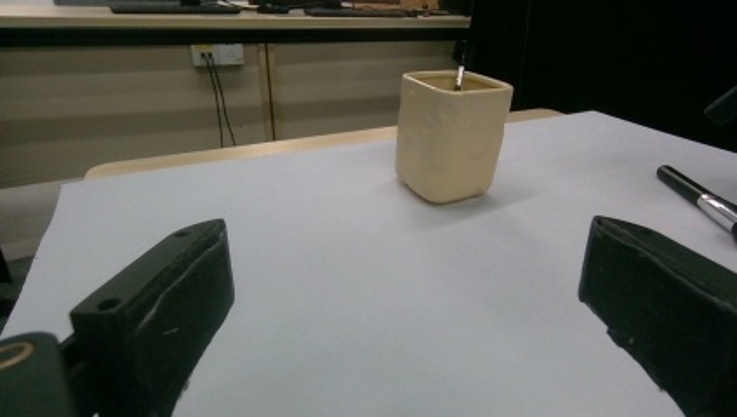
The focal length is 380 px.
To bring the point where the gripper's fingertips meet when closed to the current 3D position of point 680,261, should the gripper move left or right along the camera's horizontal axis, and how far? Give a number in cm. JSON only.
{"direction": "right", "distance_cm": 4.7}

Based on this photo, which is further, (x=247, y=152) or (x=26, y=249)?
(x=26, y=249)

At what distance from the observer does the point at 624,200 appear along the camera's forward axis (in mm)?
388

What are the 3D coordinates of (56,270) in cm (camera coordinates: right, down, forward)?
(-22.0, 4.3, 26.3)

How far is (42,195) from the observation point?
1219 mm

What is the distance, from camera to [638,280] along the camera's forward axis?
0.241 ft

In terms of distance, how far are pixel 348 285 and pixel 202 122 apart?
133.6cm

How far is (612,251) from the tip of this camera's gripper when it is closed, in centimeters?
5.4

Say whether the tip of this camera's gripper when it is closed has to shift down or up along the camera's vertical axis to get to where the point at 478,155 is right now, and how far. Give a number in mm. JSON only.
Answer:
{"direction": "up", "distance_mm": 56}

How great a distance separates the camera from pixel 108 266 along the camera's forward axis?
26.7 cm

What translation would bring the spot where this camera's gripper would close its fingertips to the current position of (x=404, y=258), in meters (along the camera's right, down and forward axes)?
(0.017, 0.030, 0.176)

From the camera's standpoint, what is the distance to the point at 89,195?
35.5 cm

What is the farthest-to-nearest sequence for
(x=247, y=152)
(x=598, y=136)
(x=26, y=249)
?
(x=26, y=249)
(x=598, y=136)
(x=247, y=152)

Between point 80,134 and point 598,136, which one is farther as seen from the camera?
point 80,134

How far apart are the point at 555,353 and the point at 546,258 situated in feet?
0.32

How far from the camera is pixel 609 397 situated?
0.641 feet

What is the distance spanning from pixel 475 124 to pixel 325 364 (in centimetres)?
22.7

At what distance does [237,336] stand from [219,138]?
4.500 feet

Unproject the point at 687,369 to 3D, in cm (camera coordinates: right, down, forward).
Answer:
(5.5, 2.8, 6.4)

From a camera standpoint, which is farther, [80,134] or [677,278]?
[80,134]

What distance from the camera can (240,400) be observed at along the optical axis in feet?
0.61

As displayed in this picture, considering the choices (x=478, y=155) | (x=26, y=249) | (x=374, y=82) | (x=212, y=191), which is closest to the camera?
(x=478, y=155)

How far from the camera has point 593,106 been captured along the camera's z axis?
4.058 ft

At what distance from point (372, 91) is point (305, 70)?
33.4cm

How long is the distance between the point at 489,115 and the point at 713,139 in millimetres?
978

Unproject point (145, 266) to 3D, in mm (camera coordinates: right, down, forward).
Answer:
(-42, 11, 70)

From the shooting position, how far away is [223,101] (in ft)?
4.59
